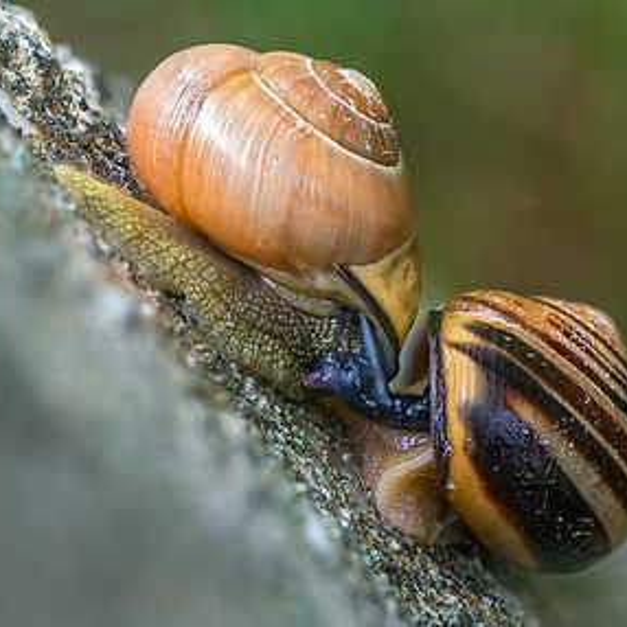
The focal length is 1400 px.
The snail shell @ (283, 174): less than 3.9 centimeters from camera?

Nope.

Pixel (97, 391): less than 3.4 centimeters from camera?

Nope.

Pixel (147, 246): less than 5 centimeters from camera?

Nope.

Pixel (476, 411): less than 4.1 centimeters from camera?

Nope.

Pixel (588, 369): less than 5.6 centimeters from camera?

Nope.

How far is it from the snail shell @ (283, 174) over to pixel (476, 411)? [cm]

1.8

